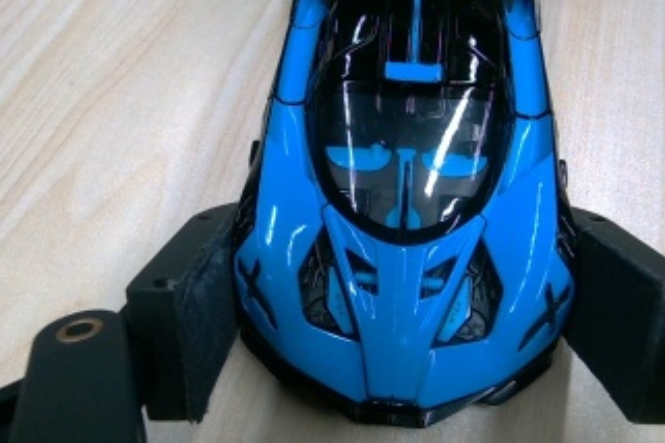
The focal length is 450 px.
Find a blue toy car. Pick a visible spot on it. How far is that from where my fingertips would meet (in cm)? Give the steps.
Where the fingertips would meet: pixel (392, 232), depth ~ 11.4 cm
Blue toy car: pixel (405, 230), depth ~ 7.7 cm
Ahead = object depth - fingertip depth = 7.7 - 11.4 = -3.7 cm
Right of the fingertips ~ -0.1 cm
Down from the fingertips ~ -0.3 cm
Straight-line distance = sqrt(ahead**2 + right**2 + down**2) = sqrt((-3.7)**2 + (-0.1)**2 + (-0.3)**2) = 3.7 cm
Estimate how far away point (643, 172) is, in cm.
11.9
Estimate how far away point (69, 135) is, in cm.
12.8
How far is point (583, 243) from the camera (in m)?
0.079
